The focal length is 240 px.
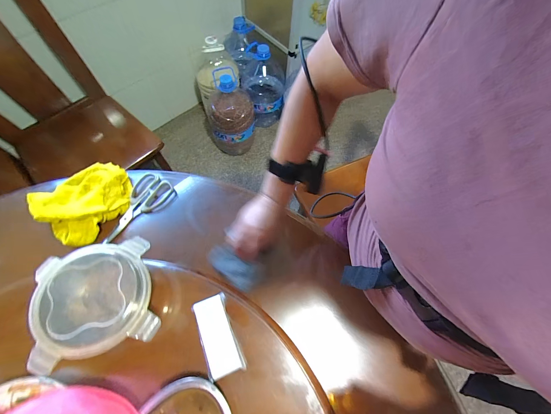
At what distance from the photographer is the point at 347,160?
4.976ft

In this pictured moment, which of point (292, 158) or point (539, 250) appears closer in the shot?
point (539, 250)

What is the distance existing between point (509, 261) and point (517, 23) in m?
0.131

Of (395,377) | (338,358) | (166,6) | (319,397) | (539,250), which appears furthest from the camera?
(166,6)

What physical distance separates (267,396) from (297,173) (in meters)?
0.351

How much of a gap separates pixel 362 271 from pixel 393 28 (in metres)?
0.264

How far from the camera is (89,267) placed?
330mm

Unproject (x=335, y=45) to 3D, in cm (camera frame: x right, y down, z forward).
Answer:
(6.0, -16.0, 23.7)

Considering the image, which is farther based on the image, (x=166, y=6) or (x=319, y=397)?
(x=166, y=6)

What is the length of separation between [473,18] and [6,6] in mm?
1273

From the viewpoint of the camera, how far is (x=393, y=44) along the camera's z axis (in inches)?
7.11

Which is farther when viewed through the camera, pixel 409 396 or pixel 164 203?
pixel 164 203

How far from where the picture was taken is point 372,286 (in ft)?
0.954

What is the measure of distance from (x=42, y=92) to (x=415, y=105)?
133.9cm

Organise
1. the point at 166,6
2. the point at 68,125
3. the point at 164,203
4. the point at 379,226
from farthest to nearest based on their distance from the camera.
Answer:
the point at 166,6
the point at 68,125
the point at 164,203
the point at 379,226

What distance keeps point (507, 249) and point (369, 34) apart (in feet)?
0.624

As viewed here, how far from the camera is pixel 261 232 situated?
42.1 cm

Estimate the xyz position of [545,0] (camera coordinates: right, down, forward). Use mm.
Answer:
(122, -93, 108)

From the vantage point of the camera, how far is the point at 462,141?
0.150 meters

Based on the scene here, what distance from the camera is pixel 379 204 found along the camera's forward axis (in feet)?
0.676

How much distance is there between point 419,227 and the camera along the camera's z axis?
0.185m

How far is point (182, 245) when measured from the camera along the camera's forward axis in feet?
1.568

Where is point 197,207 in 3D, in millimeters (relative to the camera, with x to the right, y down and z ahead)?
(-169, 1, 520)
